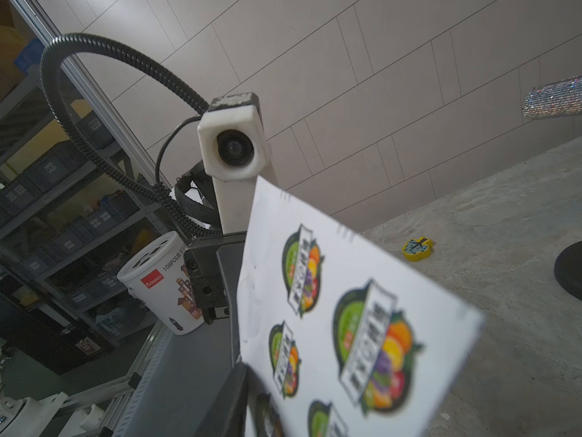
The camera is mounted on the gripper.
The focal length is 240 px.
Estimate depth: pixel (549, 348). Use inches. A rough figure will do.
Approximately 11 in.

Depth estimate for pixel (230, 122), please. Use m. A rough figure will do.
Around 0.13 m.

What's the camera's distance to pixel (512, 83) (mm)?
It's about 559 mm away.

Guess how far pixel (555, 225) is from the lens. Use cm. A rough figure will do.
About 41 cm.

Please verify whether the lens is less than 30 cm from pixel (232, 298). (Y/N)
Y

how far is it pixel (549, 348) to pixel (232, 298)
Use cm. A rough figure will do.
Around 38 cm.

